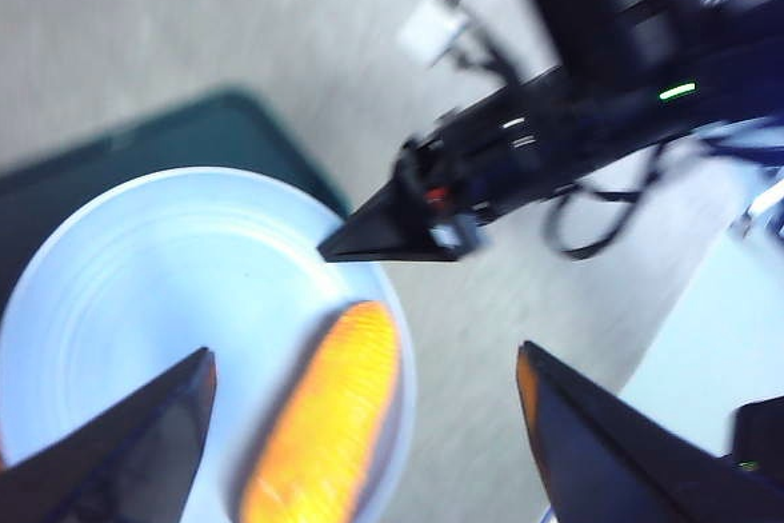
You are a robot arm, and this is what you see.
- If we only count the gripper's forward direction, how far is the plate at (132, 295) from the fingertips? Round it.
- Still 16cm.
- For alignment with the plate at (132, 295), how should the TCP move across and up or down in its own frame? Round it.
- Shift 12cm left and 7cm down.
